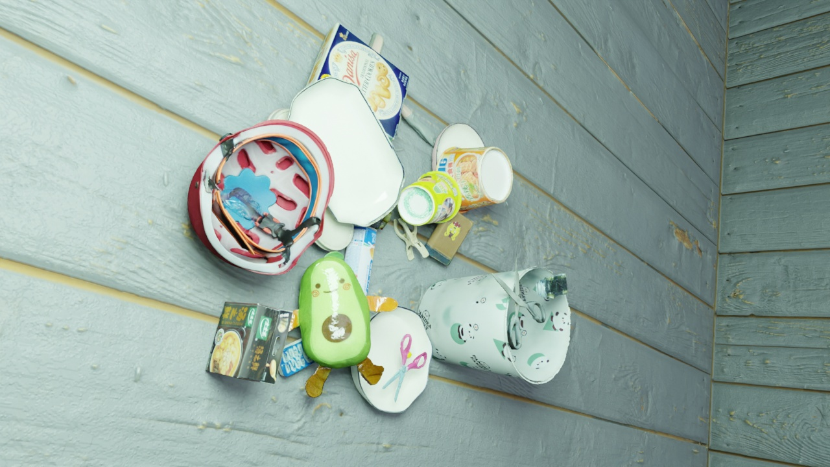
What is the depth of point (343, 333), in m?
0.985
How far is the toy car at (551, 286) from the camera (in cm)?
116.2
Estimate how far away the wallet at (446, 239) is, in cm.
130.4
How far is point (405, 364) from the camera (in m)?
1.159
